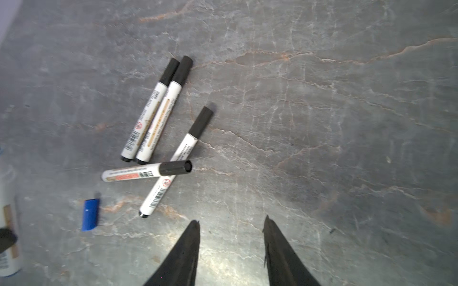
The blue cap lies roughly 217 mm from the fingertips.
